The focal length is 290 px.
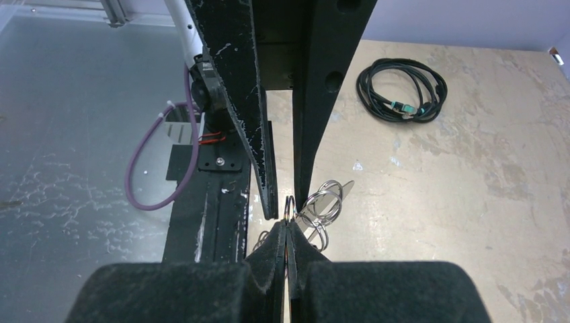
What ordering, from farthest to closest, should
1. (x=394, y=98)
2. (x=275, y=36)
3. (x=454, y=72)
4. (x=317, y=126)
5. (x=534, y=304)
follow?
(x=454, y=72)
(x=394, y=98)
(x=534, y=304)
(x=317, y=126)
(x=275, y=36)

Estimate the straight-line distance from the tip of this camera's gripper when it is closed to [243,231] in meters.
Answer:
0.294

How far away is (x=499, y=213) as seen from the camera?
0.475 metres

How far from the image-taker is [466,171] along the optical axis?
51.1 centimetres

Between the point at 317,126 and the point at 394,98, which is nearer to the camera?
the point at 317,126

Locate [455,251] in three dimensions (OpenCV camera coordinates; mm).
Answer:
(250, 130, 438)

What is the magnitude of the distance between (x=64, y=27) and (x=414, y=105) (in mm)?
740

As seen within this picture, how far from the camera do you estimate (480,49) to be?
687 millimetres

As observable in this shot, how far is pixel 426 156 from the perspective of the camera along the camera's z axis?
1.707 ft

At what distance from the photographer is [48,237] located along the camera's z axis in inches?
15.54

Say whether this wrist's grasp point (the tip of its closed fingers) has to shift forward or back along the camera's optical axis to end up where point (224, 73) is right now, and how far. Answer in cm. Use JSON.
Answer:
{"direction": "back", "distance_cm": 3.6}

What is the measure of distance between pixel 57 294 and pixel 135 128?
0.261 meters

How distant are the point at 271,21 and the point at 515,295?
0.510m

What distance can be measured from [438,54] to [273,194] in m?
0.677

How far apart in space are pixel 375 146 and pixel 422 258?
0.200 m

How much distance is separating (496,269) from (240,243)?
1.245 feet

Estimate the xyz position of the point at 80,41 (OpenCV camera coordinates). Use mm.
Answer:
(-426, -252, 586)

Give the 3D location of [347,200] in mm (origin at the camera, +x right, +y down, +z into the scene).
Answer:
(90, 56, 465)

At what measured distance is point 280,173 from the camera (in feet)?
1.577

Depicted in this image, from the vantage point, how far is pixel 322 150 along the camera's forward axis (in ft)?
1.671

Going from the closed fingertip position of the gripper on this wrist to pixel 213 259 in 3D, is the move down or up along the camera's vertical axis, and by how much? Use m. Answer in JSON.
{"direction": "down", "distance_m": 0.103}

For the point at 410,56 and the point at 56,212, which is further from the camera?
the point at 410,56

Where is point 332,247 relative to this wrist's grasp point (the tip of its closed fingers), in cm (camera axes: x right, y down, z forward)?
(6.3, 9.3, 27.9)

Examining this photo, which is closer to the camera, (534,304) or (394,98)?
(534,304)

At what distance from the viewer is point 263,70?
11.8 centimetres

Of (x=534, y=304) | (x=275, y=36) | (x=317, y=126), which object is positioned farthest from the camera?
(x=534, y=304)

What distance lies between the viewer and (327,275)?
0.033 meters
